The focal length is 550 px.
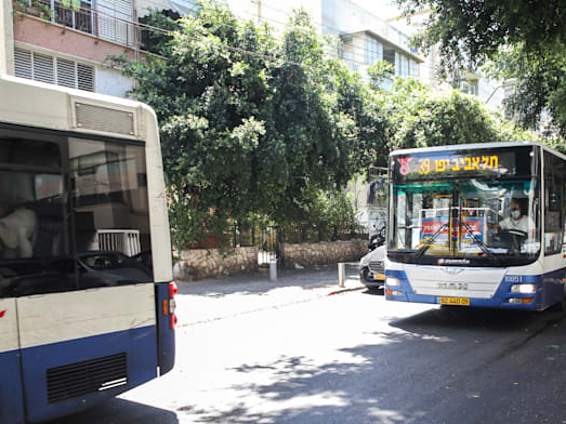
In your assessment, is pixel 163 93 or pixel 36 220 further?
pixel 163 93

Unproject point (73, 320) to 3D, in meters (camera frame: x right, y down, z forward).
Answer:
(-1.66, 0.87, 4.54)

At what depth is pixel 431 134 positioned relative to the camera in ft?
64.5

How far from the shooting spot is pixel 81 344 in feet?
15.0

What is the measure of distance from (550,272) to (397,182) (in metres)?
2.91

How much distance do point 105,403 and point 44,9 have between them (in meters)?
13.9

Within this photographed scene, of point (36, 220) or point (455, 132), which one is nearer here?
point (36, 220)

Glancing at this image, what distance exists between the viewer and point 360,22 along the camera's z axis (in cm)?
3241

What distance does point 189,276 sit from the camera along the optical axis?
16053 mm

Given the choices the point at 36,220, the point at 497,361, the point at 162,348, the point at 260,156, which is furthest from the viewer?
the point at 260,156

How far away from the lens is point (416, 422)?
15.8 ft

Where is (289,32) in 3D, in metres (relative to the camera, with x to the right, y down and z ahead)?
(0.21, -5.37, 16.54)

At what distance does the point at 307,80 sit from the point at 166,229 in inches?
480

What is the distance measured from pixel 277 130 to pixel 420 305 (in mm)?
7182

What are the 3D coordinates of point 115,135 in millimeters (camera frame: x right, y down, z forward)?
(-1460, -669, 4961)

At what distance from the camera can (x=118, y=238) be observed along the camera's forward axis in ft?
16.1

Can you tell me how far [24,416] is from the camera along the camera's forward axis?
13.9 feet

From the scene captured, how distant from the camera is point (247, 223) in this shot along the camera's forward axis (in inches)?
696

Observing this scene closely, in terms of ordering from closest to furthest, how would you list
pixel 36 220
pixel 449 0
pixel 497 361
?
pixel 36 220, pixel 497 361, pixel 449 0

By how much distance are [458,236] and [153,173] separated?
210 inches

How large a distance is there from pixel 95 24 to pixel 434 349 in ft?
49.8

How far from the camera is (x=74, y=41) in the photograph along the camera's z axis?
1707 cm
